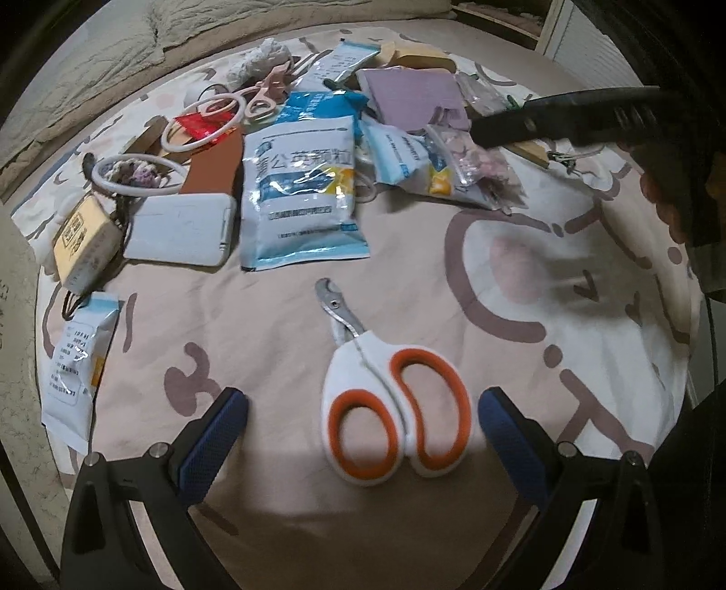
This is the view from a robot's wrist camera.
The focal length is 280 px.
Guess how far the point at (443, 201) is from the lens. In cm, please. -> Approx. 15.7 cm.
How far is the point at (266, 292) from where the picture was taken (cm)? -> Approx. 12.7 cm.
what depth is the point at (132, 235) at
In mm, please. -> Approx. 124 mm.
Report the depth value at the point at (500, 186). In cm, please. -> Approx. 15.9 cm.
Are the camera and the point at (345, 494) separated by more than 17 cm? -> Nope.
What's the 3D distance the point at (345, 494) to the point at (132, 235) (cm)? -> Approx. 18.0 cm.
